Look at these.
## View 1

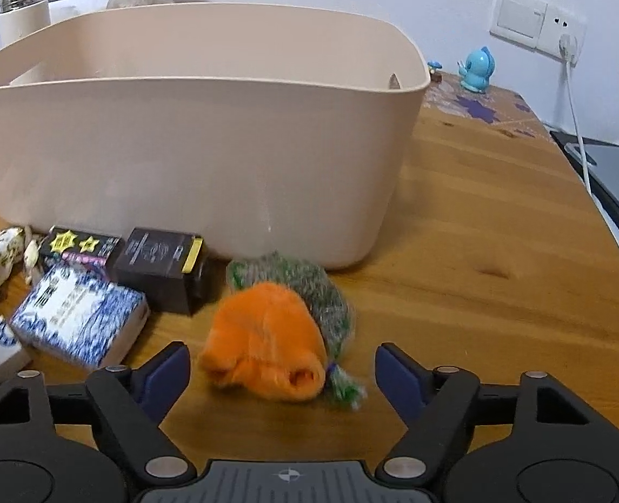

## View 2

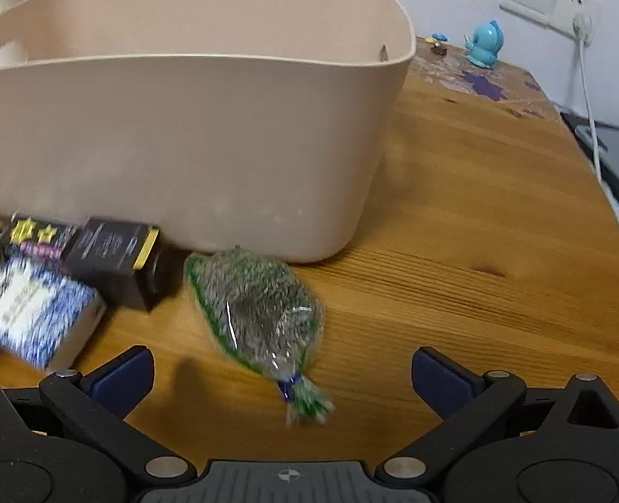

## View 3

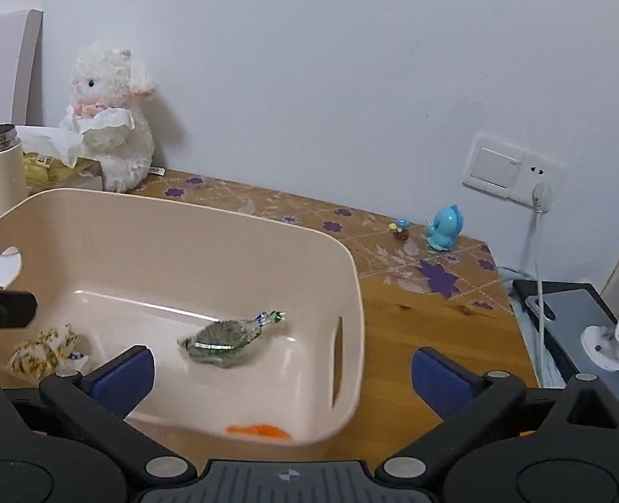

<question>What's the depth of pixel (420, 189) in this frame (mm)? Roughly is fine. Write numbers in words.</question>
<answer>six hundred forty-six millimetres</answer>
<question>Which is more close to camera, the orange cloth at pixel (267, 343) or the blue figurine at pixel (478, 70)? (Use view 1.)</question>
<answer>the orange cloth</answer>
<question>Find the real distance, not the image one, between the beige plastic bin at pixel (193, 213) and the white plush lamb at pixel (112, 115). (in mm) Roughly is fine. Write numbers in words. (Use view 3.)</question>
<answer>three hundred eight millimetres</answer>
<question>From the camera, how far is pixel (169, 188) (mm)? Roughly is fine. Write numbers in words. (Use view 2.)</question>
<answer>one hundred seventy-one millimetres</answer>
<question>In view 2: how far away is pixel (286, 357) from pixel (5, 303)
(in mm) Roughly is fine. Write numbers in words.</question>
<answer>one hundred forty-two millimetres</answer>
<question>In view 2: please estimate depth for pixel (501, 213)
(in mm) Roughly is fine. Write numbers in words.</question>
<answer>two hundred seventy-six millimetres</answer>
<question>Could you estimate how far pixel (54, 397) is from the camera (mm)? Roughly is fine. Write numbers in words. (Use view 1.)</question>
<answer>seventy-four millimetres</answer>
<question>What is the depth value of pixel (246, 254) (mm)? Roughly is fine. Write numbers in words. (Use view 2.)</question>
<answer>one hundred eighty-seven millimetres</answer>
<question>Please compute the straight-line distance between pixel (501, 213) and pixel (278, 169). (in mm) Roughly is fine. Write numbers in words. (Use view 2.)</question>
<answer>one hundred ninety-three millimetres</answer>
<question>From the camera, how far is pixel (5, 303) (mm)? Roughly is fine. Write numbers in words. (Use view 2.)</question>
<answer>one hundred fifty-seven millimetres</answer>
